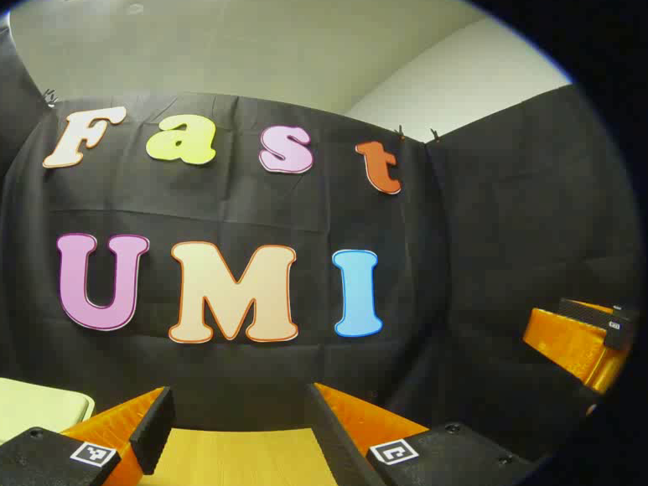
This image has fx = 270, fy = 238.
1. Which lies at a shorter distance from the camera: the point at (349, 72) or the point at (320, 131)?
The point at (320, 131)
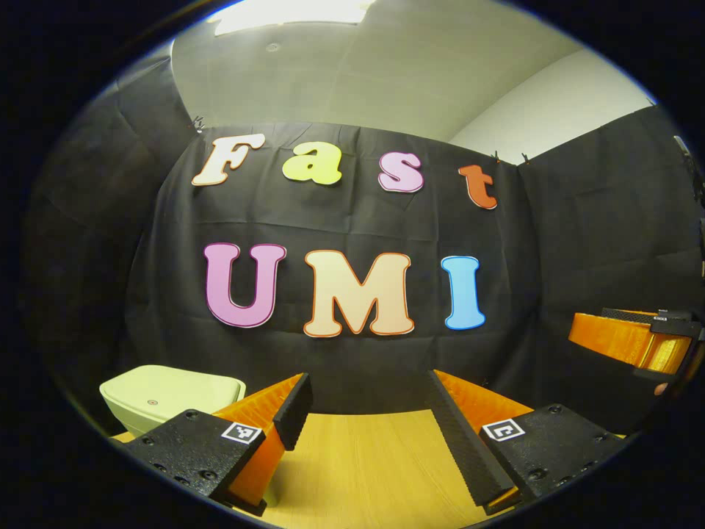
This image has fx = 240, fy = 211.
2. Which lies at a shorter distance from the camera: the point at (383, 153) or the point at (310, 320)?
The point at (310, 320)
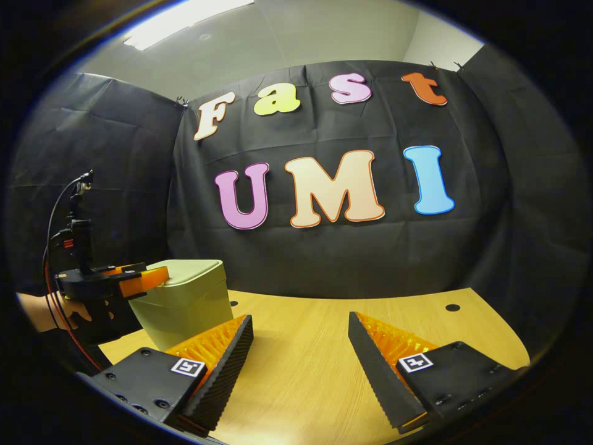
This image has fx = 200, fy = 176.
3. Which lies at a shorter distance from the camera: the point at (212, 240) or the wooden tabletop @ (305, 364)?
The wooden tabletop @ (305, 364)
